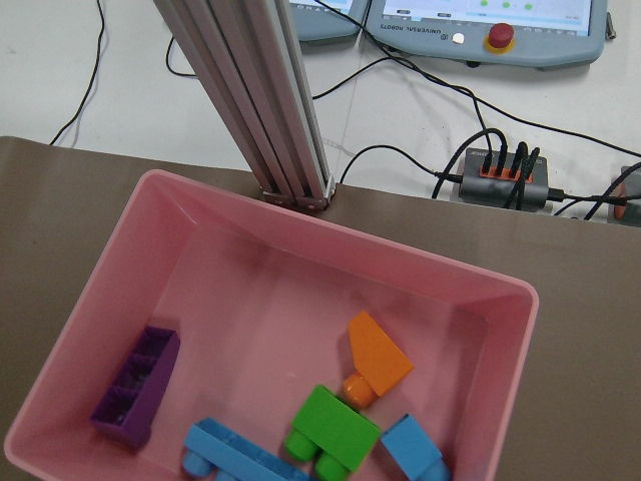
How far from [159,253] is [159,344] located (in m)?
0.085

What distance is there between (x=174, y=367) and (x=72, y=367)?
9.0 cm

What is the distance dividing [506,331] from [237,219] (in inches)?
9.55

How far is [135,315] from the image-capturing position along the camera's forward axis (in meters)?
0.427

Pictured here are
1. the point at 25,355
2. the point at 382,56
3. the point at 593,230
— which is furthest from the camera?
the point at 382,56

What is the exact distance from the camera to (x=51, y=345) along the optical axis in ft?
1.499

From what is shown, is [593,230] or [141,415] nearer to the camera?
[141,415]

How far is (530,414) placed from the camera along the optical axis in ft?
1.259

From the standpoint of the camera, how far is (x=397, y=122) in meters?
0.608

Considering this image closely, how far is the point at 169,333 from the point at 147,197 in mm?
126

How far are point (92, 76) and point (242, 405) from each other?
0.565 metres

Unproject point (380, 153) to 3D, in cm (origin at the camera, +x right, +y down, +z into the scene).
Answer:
(7.5, -11.0, 59.7)

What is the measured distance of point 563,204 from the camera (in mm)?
534

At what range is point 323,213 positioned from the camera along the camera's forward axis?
1.511ft

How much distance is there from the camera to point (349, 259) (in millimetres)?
405

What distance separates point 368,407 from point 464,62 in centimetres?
46.5

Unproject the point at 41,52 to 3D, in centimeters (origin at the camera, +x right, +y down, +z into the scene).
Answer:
(-44.7, -29.8, 73.6)

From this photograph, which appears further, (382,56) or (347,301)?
(382,56)

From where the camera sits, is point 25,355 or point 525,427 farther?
point 25,355

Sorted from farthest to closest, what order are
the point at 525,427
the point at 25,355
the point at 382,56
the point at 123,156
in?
the point at 382,56, the point at 123,156, the point at 25,355, the point at 525,427

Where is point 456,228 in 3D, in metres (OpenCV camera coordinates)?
(0.128, -0.010, 0.441)

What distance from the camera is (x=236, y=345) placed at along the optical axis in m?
0.431

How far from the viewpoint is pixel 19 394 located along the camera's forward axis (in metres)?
0.444
